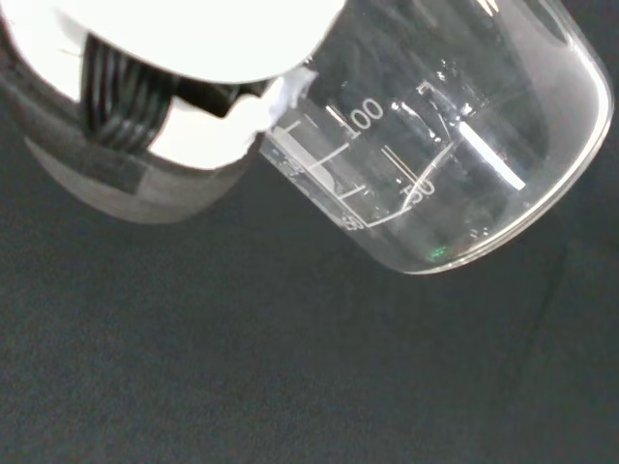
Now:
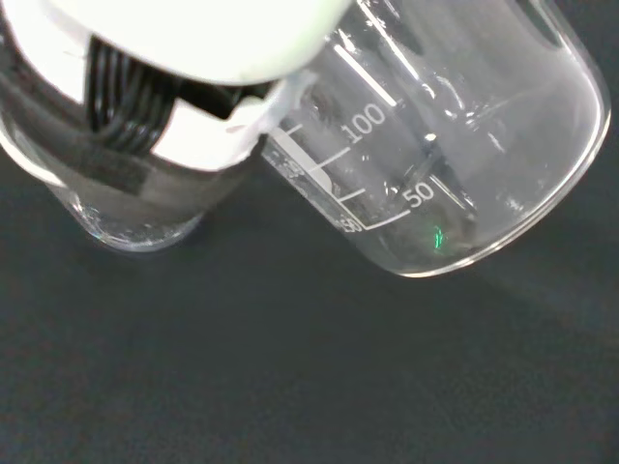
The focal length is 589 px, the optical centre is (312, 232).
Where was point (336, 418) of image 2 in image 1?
[334, 273]
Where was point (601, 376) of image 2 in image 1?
[544, 237]
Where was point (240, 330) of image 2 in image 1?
[247, 189]
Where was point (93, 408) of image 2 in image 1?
[101, 264]
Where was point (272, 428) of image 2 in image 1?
[278, 283]
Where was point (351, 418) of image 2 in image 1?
[347, 273]
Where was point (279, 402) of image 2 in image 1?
[284, 260]
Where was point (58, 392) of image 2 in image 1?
[60, 248]
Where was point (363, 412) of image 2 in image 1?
[357, 268]
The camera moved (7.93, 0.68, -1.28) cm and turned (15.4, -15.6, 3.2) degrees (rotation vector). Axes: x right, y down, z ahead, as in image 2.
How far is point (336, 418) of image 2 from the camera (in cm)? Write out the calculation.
Same point in image 1: (334, 273)
Lens distortion: small
With the camera's turn undone = (334, 273) rotated by (-15.4, 15.6, -3.2) degrees = (515, 440)
Shift in x = 515 − 336 = 179 px
Pixels from centre = 515 − 312 = 203 px
Depth = (focal length × move right − pixels from centre × move ahead) / shift = (589 × 7.93 − 203 × (-1.28)) / 179 = (4670.77 − (-259.84)) / 179 = 4930.61 / 179 = 27.5 cm
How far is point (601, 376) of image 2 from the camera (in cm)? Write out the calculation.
Same point in image 1: (544, 237)
Lens distortion: small
With the camera's turn undone = (544, 237) rotated by (-15.4, 15.6, -3.2) degrees = (778, 394)
Shift in x = 778 − 601 = 177 px
Pixels from centre = 778 − 312 = 466 px
Depth = (focal length × move right − pixels from centre × move ahead) / shift = (589 × 7.93 − 466 × (-1.28)) / 177 = (4670.77 − (-596.48)) / 177 = 5267.25 / 177 = 29.8 cm
